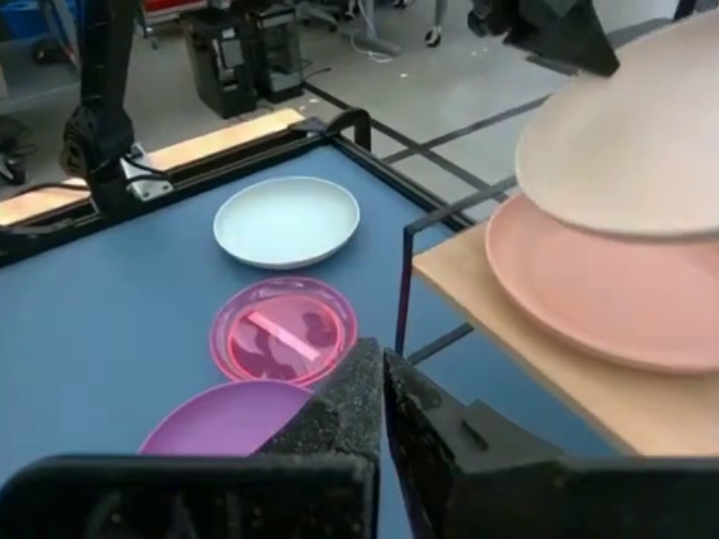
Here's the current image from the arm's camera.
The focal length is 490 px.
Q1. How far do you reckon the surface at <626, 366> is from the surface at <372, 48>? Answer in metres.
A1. about 3.722m

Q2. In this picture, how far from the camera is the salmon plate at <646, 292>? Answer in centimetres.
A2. about 34.2cm

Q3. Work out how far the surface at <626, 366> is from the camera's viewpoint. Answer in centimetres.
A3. about 31.0cm

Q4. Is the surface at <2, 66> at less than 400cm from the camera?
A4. yes

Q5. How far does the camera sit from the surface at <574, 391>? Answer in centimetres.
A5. about 29.8cm

